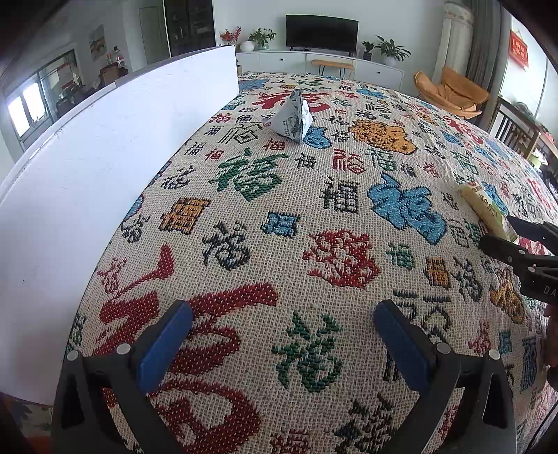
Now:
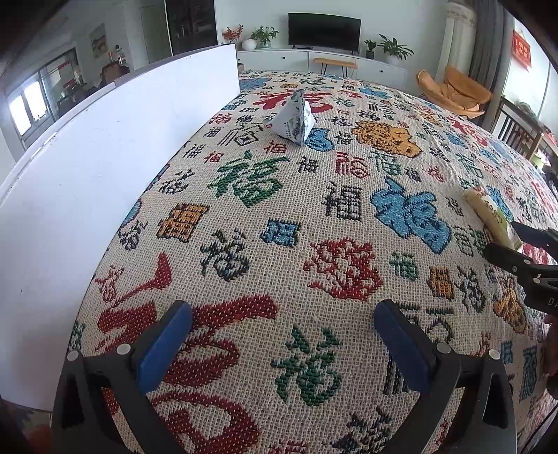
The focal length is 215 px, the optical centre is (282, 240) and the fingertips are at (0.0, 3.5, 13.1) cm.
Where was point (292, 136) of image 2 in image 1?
[291, 134]
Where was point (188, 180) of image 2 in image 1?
[189, 176]
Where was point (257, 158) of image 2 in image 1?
[257, 155]
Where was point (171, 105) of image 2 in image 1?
[172, 105]
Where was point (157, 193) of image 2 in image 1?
[159, 189]
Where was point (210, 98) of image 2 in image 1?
[211, 98]
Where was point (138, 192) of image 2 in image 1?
[140, 188]
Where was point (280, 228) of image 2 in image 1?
[279, 220]
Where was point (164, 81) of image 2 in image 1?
[164, 82]
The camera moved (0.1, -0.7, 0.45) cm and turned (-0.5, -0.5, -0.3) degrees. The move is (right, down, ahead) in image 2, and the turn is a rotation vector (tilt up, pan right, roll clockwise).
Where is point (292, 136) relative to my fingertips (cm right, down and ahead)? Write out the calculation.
In image 1: (291, 134)
Lens distortion: small
With the camera's turn undone = (291, 134) rotated by (0.5, 0.5, 0.3) degrees = (293, 132)
Disparity in y = 132 - 136 = -4 px, too small to triangulate
Estimated depth ≈ 19.3 cm
Right of the camera ≈ 1.0 cm
Down from the camera ≈ -10.1 cm
Offset = (right, down, depth) - fingertips = (1.0, -10.1, 19.3) - (0.0, 3.5, 13.1) = (1.0, -13.6, 6.2) cm
Between the fingers? no
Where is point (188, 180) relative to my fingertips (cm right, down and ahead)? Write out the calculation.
In image 1: (189, 176)
Lens distortion: too large to triangulate
Estimated depth ≈ 17.2 cm
Right of the camera ≈ -8.3 cm
Down from the camera ≈ -5.3 cm
Offset = (right, down, depth) - fingertips = (-8.3, -5.3, 17.2) - (0.0, 3.5, 13.1) = (-8.3, -8.8, 4.1) cm
Between the fingers? no
